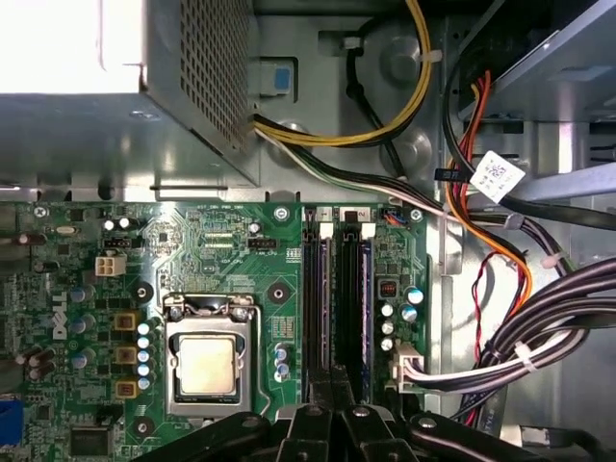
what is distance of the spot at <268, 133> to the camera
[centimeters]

19.3 cm

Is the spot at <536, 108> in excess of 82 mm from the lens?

yep

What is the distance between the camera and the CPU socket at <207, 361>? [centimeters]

20.2 cm

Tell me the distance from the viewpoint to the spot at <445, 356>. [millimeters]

215 mm

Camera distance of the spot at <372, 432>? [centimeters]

9.3 cm

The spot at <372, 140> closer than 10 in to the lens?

yep

